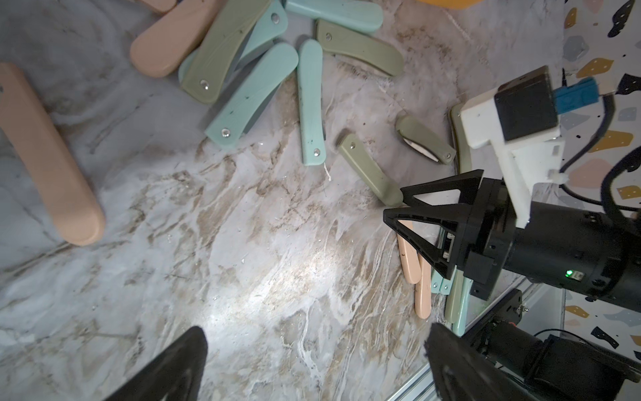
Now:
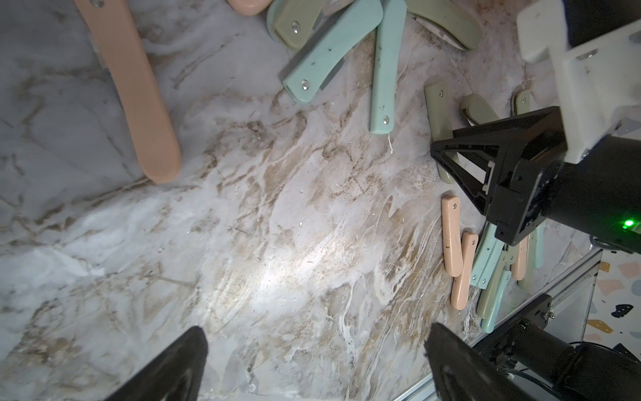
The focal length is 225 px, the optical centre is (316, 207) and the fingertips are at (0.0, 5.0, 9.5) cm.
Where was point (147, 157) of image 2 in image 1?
[64, 224]
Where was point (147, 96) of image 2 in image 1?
[58, 167]
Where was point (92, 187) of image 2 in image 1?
[12, 258]
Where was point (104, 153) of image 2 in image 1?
[21, 224]
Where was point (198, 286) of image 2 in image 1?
[139, 336]
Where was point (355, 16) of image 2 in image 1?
[269, 64]
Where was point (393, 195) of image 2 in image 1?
[338, 220]
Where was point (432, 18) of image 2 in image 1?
[352, 54]
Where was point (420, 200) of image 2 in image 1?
[367, 220]
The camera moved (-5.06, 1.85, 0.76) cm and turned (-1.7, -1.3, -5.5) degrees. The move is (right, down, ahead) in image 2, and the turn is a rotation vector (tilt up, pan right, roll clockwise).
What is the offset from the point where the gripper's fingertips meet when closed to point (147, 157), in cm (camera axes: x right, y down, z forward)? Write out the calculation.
Same point in image 1: (64, 224)
Lens distortion: small
With the camera's turn undone = (64, 224) rotated by (1.7, 1.3, 5.5) degrees = (75, 194)
Shift in x = 75 − 147 = -72 px
Pixels from centre = 75 − 316 = -241 px
Depth = (focal length × move right − pixels from centre × move ahead) / shift = (225 × (-5.06) − (-241) × 0.76) / (-72) = (-1138.5 − (-183.16)) / (-72) = -955.34 / (-72) = 13.3 cm
Right of the camera ≈ -10.0 cm
Down from the camera ≈ -2.8 cm
Offset = (right, down, depth) − fingertips = (-10.0, -2.8, 13.3) − (0.0, 5.0, 9.5) = (-10.0, -7.8, 3.8) cm
Between the fingers? no
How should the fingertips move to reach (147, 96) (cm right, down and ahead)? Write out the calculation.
Same point in image 1: (58, 167)
Lens distortion: small
With the camera's turn undone = (58, 167) rotated by (1.7, 1.3, 5.5) degrees = (73, 137)
Shift in x = 73 − 147 = -74 px
Pixels from centre = 73 − 316 = -243 px
Depth = (focal length × move right − pixels from centre × move ahead) / shift = (225 × (-5.06) − (-243) × 0.76) / (-74) = (-1138.5 − (-184.68)) / (-74) = -953.82 / (-74) = 12.9 cm
Right of the camera ≈ -9.7 cm
Down from the camera ≈ -6.0 cm
Offset = (right, down, depth) − fingertips = (-9.7, -6.0, 12.9) − (0.0, 5.0, 9.5) = (-9.7, -11.0, 3.4) cm
Between the fingers? no
